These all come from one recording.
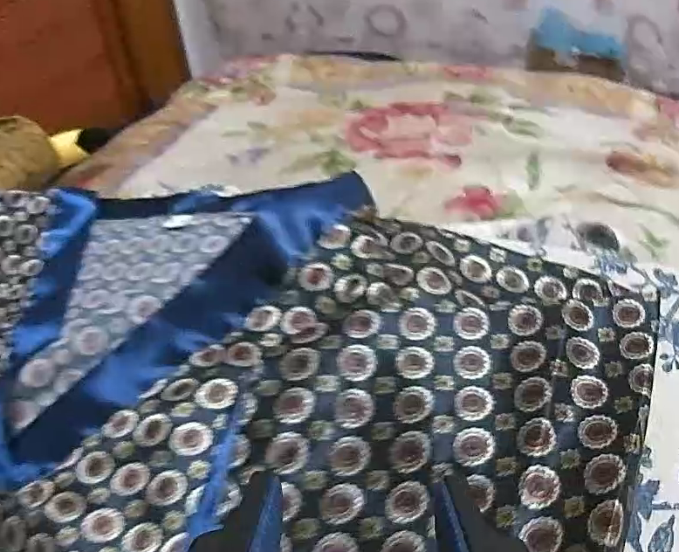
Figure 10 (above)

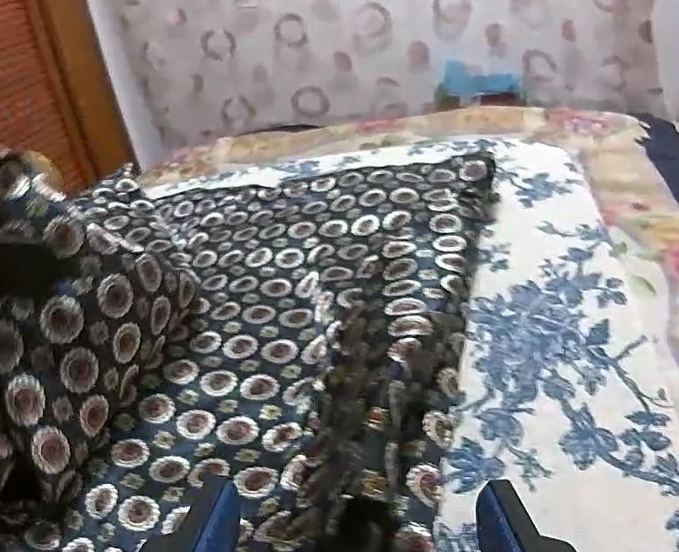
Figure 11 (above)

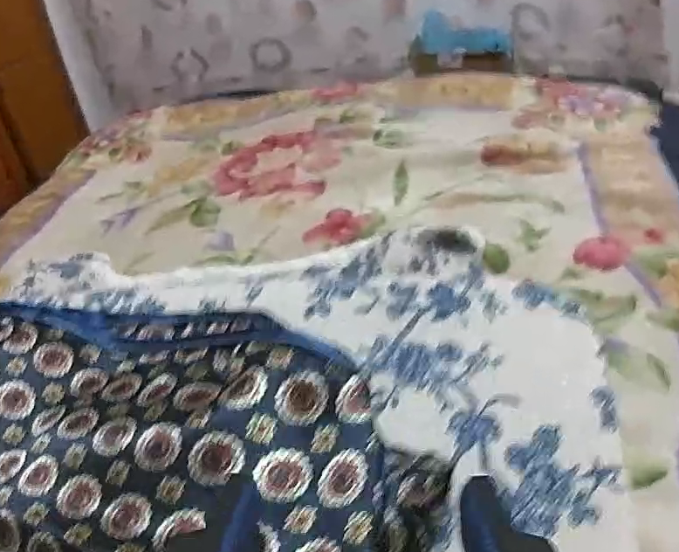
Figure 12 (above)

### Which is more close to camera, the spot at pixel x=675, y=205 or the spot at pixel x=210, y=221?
The spot at pixel x=675, y=205, I think.

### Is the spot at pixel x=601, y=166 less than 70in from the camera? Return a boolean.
True

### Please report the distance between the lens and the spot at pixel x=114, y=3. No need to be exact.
73in from the camera.

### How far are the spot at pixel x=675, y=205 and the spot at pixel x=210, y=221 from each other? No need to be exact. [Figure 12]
About 30in.

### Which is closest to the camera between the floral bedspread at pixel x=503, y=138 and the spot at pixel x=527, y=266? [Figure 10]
The spot at pixel x=527, y=266 is closer to the camera.

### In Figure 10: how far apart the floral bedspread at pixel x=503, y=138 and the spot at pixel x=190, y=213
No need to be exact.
Around 31in, point to point.

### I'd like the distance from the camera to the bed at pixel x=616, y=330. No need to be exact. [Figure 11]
8in.

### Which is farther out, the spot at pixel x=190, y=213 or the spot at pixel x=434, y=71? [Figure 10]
The spot at pixel x=434, y=71 is the more distant one.

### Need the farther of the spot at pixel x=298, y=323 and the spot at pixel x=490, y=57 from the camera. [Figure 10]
The spot at pixel x=490, y=57 sits farther back.

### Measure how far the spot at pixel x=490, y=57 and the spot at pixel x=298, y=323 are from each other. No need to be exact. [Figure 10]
Just about 74in.

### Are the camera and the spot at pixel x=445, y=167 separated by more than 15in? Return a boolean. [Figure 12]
True

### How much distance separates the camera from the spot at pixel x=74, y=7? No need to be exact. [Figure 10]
41in.

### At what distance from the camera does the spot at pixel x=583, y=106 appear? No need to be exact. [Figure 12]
41in from the camera.

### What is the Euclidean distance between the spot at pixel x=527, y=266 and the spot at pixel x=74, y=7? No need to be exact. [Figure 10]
49in

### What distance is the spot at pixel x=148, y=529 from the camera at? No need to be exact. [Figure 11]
The camera is 6in from the spot at pixel x=148, y=529.

